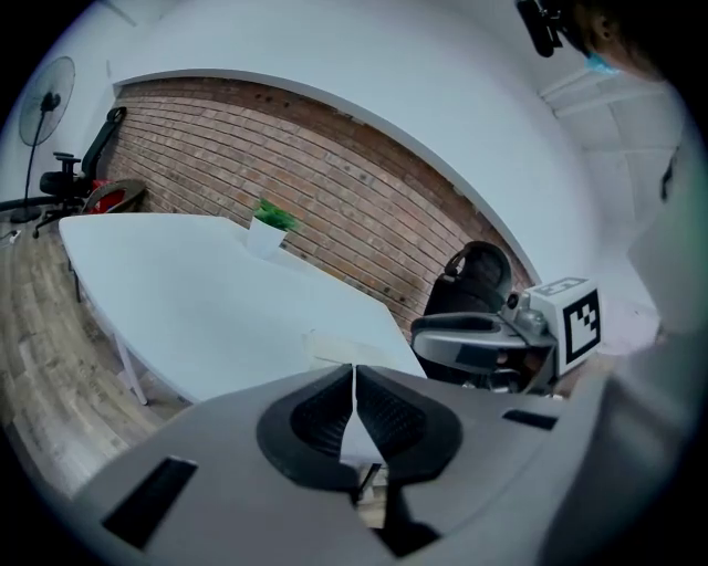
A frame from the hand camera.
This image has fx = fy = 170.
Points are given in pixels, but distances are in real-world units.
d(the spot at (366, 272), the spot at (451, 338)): 74 cm
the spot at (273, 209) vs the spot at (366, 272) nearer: the spot at (273, 209)
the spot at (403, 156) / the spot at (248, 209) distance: 81 cm
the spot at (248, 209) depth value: 71 cm
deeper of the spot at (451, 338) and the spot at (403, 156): the spot at (403, 156)
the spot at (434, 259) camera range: 86 cm
